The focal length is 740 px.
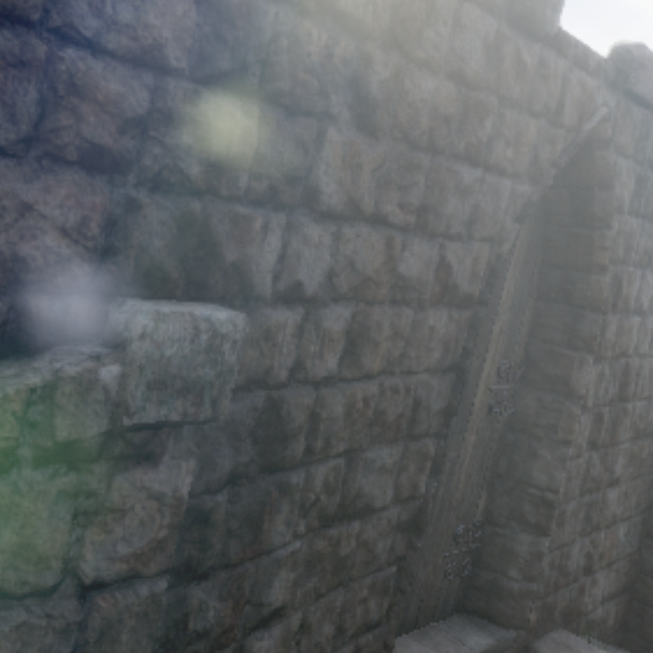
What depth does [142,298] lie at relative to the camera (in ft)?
8.76

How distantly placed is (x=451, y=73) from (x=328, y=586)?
113 inches

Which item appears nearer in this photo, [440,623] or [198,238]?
[198,238]

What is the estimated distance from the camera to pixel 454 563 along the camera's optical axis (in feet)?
21.7

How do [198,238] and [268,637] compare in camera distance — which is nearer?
[198,238]

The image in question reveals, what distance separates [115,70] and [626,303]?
231 inches

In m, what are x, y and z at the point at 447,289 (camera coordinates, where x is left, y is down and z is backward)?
(-0.66, -0.25, -4.64)

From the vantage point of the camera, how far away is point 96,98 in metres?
2.29

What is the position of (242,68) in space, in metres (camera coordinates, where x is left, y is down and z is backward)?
(0.32, -1.00, -2.75)

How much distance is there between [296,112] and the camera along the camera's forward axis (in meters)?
3.11

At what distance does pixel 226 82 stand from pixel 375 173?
1.19 meters

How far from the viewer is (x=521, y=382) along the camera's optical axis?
6.72m

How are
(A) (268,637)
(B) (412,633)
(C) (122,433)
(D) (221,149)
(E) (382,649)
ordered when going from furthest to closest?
(B) (412,633) > (E) (382,649) > (A) (268,637) > (D) (221,149) > (C) (122,433)

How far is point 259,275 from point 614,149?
388 cm

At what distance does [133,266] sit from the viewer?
2.60 meters

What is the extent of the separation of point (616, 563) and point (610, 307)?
3055 millimetres

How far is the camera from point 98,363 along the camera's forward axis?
90.5 inches

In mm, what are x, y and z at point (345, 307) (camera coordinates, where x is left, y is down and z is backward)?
(-64, -116, -3855)

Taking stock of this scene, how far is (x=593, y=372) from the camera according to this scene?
6989 mm

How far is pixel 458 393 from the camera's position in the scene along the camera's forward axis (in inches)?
199

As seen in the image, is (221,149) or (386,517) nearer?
(221,149)

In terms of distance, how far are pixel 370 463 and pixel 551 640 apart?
385 centimetres

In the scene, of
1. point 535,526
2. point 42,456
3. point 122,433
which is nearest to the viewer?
point 42,456
